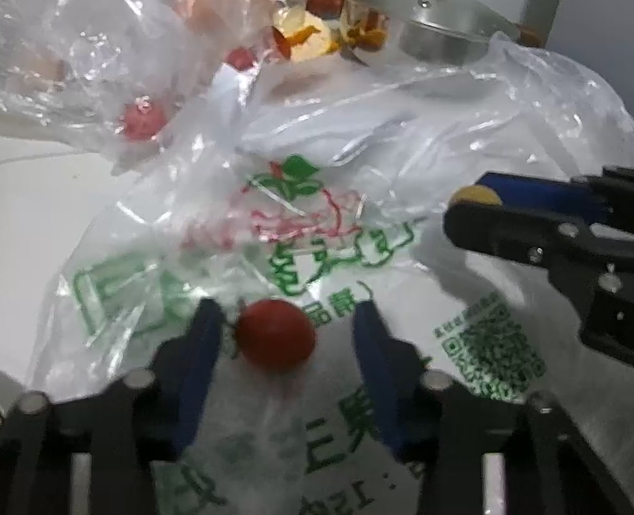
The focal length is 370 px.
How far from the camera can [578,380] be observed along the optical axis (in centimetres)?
14.1

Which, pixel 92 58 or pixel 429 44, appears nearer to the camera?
pixel 92 58

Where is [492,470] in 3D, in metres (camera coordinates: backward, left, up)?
(-0.118, -0.071, -0.086)

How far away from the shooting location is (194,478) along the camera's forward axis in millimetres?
107

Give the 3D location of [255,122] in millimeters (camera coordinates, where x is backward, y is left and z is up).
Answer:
(-134, 23, 51)

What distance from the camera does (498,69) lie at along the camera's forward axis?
13.8 cm

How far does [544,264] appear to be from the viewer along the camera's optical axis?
10.0 cm

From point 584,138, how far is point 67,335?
258 millimetres

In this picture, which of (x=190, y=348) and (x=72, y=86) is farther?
(x=72, y=86)

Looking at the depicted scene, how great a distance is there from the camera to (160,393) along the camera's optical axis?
7.8cm

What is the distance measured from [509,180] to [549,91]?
0.071 metres

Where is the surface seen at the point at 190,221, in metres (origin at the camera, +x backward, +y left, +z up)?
(-0.140, 0.050, 0.014)

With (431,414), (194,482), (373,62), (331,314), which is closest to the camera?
(431,414)

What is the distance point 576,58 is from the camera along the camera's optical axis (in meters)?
0.391

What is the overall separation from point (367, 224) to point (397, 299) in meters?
0.036

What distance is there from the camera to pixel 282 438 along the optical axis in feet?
0.397

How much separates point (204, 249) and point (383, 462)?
0.355ft

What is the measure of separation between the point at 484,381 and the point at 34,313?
201 millimetres

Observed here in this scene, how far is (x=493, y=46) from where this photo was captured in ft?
0.475

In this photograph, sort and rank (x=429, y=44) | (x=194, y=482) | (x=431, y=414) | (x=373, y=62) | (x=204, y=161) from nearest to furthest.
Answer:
(x=431, y=414), (x=194, y=482), (x=204, y=161), (x=429, y=44), (x=373, y=62)

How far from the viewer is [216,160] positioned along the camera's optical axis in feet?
0.440

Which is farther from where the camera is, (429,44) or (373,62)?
(373,62)
